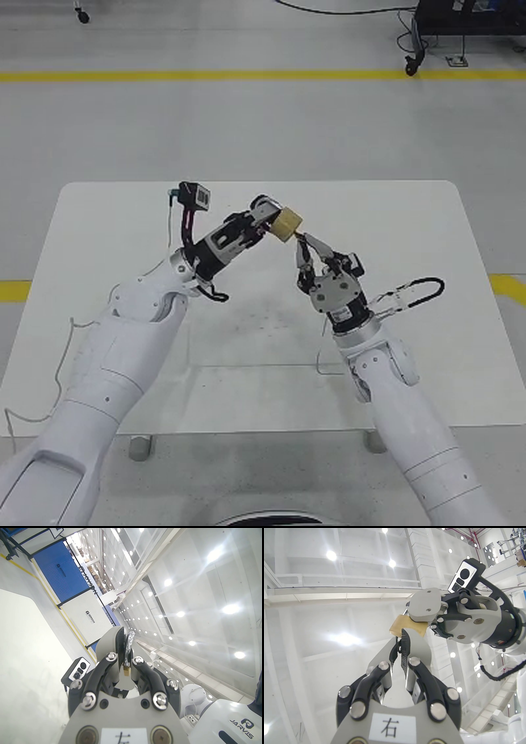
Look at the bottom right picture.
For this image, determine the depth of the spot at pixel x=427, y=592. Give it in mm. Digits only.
171
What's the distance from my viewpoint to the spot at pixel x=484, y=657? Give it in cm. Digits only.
480.2
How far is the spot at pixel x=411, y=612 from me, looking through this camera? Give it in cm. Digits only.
15.6
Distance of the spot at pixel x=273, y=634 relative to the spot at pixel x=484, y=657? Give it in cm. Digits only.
689.0
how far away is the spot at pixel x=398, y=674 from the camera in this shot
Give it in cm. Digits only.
288.9
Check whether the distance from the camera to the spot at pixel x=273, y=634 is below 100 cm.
Nope
